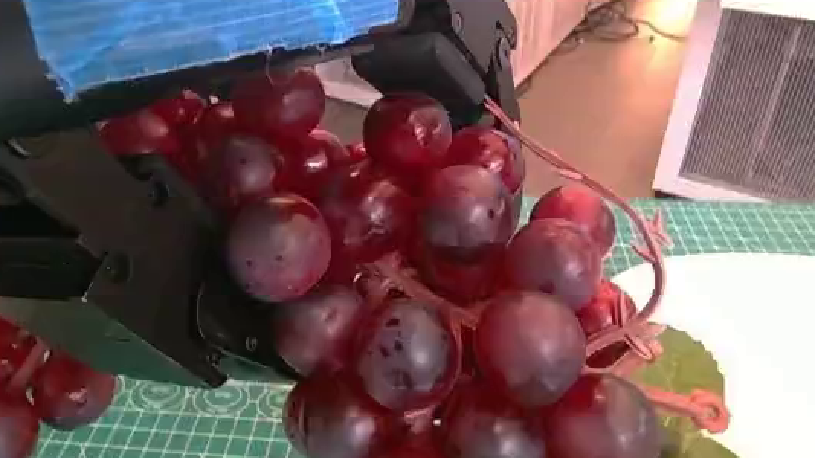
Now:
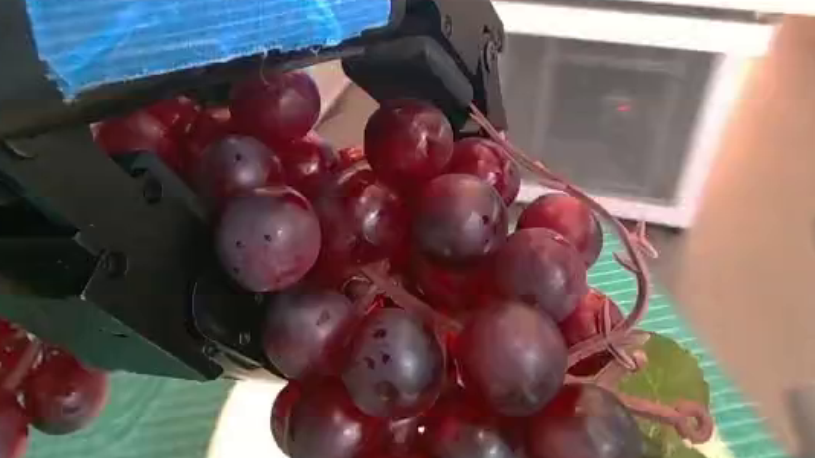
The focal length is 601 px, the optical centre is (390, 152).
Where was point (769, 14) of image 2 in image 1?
out of view
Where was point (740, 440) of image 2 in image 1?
out of view
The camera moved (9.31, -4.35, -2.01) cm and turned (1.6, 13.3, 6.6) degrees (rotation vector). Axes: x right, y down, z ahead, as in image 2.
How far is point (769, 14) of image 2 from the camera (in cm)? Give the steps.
Same point in image 1: out of view, so can't triangulate
Estimated depth ≈ 110.2 cm
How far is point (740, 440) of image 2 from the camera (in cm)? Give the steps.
Same point in image 1: out of view, so can't triangulate
Estimated depth ≈ 31.7 cm
